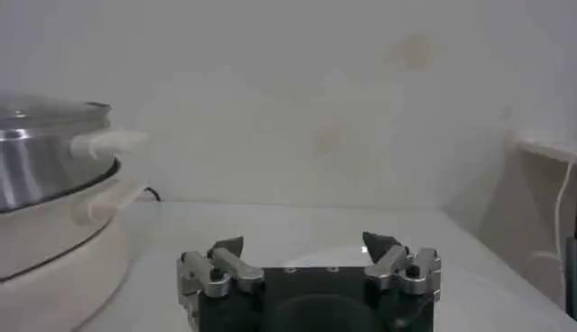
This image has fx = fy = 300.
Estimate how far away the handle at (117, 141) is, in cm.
29.2
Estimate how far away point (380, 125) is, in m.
0.591
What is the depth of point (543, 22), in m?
0.535
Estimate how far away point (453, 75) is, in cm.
56.2
